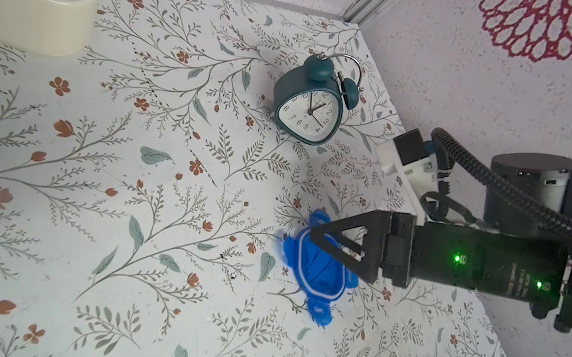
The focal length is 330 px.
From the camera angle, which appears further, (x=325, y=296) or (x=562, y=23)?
(x=562, y=23)

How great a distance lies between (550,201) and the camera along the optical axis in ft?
0.908

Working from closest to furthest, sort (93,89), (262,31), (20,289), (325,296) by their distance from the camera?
(20,289) → (93,89) → (325,296) → (262,31)

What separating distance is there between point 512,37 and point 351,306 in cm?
49.2

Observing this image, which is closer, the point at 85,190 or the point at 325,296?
the point at 85,190

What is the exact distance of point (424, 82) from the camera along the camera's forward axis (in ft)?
2.277

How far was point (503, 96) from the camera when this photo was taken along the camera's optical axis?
616mm

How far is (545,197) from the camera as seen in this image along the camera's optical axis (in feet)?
0.910

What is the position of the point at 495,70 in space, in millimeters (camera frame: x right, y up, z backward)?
(345, 167, -618)

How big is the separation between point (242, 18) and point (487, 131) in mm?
465

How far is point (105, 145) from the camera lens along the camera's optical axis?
27.6 centimetres

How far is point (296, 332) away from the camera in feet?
1.110

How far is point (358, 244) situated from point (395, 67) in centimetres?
48.5

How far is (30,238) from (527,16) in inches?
28.21

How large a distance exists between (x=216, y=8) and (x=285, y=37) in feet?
0.386

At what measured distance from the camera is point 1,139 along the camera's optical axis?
22.5 cm

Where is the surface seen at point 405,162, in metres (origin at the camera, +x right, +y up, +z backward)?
(0.116, 0.013, -0.352)

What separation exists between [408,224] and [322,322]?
13.6cm

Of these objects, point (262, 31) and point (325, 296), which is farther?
point (262, 31)

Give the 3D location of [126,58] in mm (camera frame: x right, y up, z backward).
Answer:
(-163, 113, -322)

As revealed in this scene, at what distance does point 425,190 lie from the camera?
1.149 ft

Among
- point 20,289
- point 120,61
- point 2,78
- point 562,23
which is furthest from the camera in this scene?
point 562,23

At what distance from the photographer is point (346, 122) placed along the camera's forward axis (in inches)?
21.25
